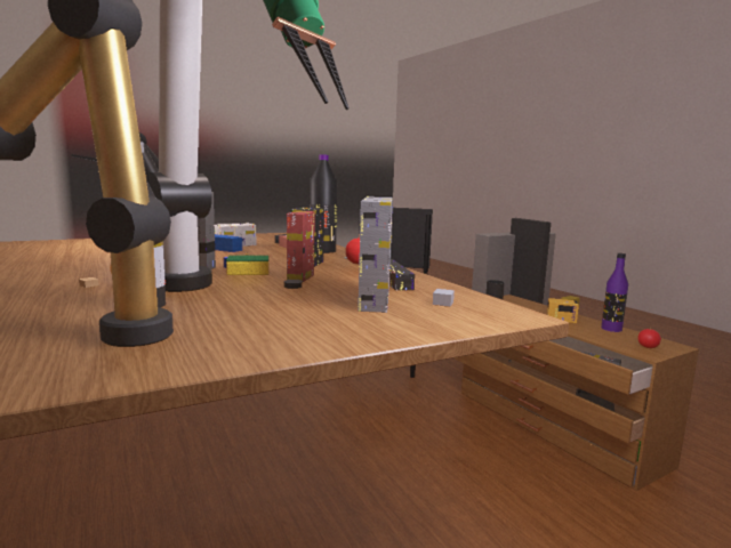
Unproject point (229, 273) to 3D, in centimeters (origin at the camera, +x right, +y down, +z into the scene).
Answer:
(-33.8, -0.1, 122.7)

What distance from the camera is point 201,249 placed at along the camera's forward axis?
1.265m

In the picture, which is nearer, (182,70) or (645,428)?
(182,70)

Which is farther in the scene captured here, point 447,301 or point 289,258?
point 289,258

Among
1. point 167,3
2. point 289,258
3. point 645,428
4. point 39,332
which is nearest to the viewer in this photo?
point 39,332

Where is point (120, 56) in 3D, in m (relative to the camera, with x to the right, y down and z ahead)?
(-0.338, -0.300, 0.682)

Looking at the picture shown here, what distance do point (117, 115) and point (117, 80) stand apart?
48 millimetres

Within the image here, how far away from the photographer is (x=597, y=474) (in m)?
1.782

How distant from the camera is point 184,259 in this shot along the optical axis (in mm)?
1065

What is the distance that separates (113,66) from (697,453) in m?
2.292

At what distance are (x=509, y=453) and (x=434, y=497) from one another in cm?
42.5

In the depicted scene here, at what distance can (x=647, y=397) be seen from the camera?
1.642 metres

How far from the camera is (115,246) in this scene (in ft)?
2.286

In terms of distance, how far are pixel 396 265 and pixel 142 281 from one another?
634 mm

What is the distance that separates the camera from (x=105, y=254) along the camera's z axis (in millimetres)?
1477

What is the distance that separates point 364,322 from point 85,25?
0.594m

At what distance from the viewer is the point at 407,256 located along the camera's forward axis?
2863 mm

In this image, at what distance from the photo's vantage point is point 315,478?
1709mm

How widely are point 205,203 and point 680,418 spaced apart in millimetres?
1756

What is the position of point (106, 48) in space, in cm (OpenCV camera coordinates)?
(-34.9, -30.4, 66.7)

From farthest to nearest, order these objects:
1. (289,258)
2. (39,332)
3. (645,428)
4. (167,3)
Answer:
1. (645,428)
2. (289,258)
3. (167,3)
4. (39,332)

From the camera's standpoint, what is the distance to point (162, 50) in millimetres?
953
